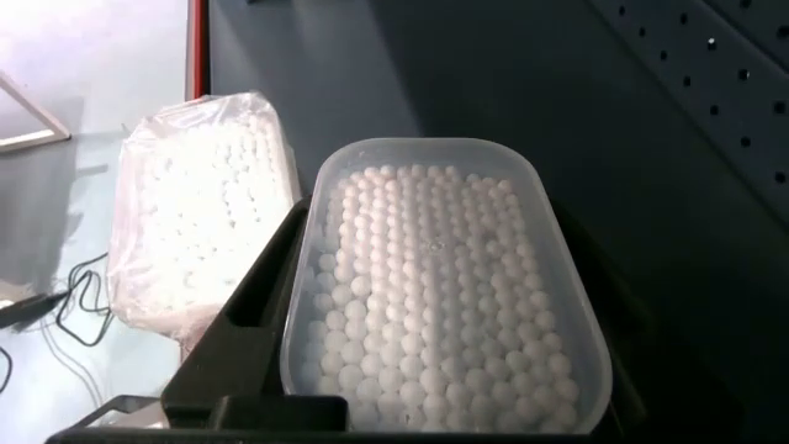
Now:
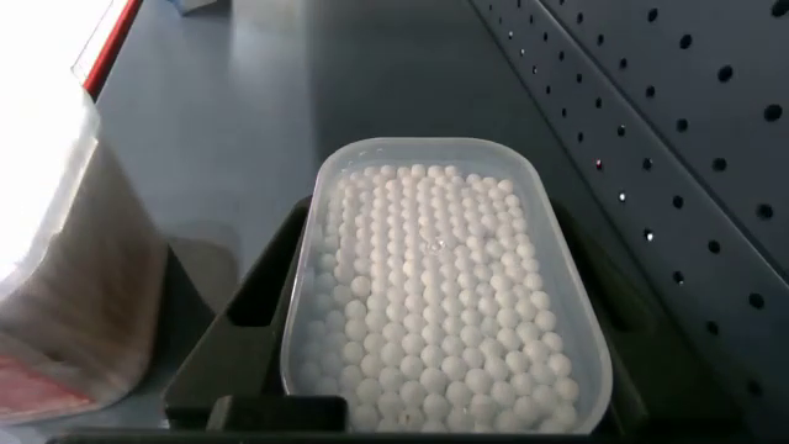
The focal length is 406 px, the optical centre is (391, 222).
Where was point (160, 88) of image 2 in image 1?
[256, 83]
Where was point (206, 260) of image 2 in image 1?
hidden
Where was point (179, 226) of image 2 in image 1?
hidden
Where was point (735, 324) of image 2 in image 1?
out of view
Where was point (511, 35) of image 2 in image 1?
out of view
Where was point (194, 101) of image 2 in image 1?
[289, 90]
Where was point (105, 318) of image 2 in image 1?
hidden
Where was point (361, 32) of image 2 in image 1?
out of view
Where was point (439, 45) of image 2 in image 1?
out of view
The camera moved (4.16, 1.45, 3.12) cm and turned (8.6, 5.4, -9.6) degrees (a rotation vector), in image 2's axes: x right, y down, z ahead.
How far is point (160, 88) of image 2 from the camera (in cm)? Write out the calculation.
In image 1: (256, 83)
Lens distortion: small
With the camera's turn undone = (256, 83) rotated by (-8.6, -5.4, 9.6) degrees = (239, 121)
Parallax in x = 239 - 160 = 79 px
Pixels from centre = 239 - 391 = -152 px
Depth = (focal length * move right - pixels from centre * move ahead) / parallax = (406 * 4.16 - (-152) * 3.12) / 79 = (1688.96 - (-474.24)) / 79 = 2163.2 / 79 = 27.4 cm
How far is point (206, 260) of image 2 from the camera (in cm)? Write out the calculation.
In image 1: hidden, so can't triangulate
Depth: about 19.2 cm
